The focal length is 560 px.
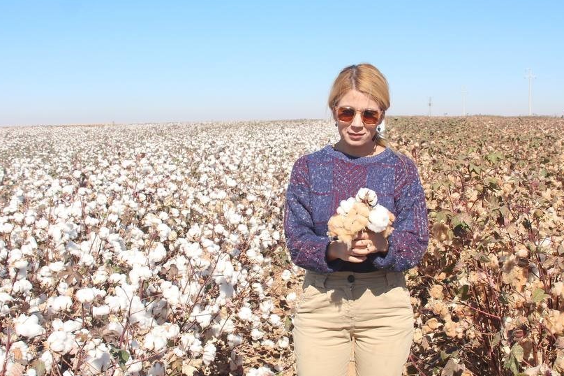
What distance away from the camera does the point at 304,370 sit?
7.96 feet

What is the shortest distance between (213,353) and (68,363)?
3.24 ft

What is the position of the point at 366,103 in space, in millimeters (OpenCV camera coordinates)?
(346, -347, 2291)

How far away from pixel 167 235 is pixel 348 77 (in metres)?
2.76

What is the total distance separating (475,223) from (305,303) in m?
2.00

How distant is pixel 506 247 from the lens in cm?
310

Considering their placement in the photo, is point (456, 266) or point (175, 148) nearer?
point (456, 266)

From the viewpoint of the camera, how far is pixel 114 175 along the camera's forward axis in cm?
944

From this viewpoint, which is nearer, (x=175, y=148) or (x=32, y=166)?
(x=32, y=166)

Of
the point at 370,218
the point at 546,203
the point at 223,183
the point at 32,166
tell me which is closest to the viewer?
the point at 370,218

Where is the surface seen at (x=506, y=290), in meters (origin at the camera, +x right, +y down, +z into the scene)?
(1.20, 0.55, 2.93)

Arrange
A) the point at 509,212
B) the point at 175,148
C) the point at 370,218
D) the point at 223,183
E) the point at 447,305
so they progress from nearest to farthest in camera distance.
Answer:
the point at 370,218, the point at 447,305, the point at 509,212, the point at 223,183, the point at 175,148

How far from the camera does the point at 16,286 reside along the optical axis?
287 cm

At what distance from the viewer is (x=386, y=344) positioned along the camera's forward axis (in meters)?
2.40

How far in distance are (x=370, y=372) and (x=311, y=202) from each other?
31.7 inches

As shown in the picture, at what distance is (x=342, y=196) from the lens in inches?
93.2

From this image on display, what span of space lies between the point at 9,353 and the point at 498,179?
4657 millimetres

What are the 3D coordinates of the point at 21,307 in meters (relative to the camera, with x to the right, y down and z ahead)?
(-1.36, 0.63, 2.93)

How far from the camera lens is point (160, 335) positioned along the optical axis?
100 inches

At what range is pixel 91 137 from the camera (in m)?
32.7

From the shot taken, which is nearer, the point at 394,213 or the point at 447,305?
the point at 394,213

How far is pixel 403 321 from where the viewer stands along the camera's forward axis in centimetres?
241

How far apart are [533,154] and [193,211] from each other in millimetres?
9703
